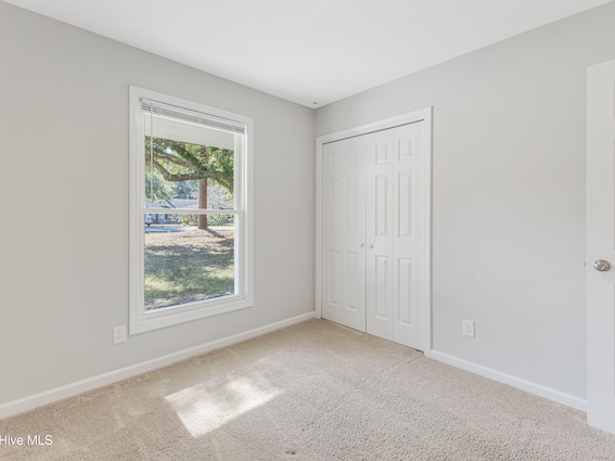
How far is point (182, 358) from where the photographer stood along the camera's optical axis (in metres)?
2.58

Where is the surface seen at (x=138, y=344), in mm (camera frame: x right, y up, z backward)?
(-1297, -873, -2353)

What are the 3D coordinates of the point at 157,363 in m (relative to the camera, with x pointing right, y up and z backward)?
(-1.19, -1.06, -2.43)

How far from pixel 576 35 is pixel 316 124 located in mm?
2303

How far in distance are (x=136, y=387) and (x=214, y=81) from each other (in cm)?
254

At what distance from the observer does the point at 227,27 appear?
2072 millimetres

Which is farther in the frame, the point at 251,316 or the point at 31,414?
the point at 251,316

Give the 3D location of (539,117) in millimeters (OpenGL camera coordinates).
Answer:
(1550, 754, -2093)

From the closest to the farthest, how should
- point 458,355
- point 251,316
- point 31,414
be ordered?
point 31,414 → point 458,355 → point 251,316

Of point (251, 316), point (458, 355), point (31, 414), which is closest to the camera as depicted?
point (31, 414)

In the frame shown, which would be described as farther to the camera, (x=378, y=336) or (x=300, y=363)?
(x=378, y=336)

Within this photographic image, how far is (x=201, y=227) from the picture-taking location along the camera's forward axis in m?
2.79

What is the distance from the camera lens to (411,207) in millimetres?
2812

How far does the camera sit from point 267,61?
253 centimetres

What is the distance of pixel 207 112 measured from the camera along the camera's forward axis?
2.72 meters

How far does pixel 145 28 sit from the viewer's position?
2.08 meters

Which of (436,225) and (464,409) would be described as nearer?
(464,409)

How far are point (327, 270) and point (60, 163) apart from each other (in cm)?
261

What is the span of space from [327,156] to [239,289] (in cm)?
176

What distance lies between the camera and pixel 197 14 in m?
1.94

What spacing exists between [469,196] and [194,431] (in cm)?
245

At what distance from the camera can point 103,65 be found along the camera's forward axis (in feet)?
7.11

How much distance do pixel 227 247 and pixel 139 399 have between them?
141 cm
